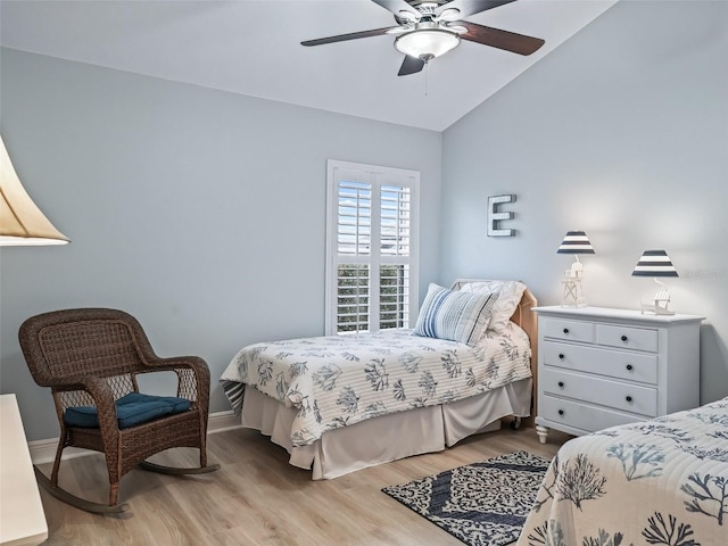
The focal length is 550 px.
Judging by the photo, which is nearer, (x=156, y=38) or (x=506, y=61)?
(x=156, y=38)

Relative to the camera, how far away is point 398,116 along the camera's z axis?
4.76 m

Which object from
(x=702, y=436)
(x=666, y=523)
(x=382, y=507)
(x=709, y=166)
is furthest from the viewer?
(x=709, y=166)

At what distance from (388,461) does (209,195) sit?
2.19 m

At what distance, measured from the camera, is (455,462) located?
11.3ft

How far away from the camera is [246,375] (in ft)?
12.0

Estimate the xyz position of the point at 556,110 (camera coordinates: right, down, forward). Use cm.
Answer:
(146, -123, 418)

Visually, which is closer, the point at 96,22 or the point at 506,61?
the point at 96,22

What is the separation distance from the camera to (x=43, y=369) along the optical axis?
2.88 metres

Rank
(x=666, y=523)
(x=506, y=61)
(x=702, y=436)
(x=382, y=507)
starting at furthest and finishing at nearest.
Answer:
(x=506, y=61), (x=382, y=507), (x=702, y=436), (x=666, y=523)

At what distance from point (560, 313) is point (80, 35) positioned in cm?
341

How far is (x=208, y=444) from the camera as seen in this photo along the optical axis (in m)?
3.72

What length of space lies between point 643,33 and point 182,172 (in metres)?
3.22

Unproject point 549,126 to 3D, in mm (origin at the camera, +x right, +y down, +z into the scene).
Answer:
(1431, -1125, 4242)

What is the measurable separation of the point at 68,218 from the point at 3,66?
94cm

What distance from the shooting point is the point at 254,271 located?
4.15 metres

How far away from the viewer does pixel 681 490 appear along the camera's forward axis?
1.48 metres

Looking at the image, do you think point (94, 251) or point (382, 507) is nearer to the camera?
point (382, 507)

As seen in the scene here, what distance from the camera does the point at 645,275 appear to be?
3.32 meters

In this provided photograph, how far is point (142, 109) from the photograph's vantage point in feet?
12.1

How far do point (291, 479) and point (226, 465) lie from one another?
1.49 feet

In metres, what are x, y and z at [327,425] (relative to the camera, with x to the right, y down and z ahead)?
(-0.21, 0.86, 3.09)

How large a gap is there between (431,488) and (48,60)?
340cm
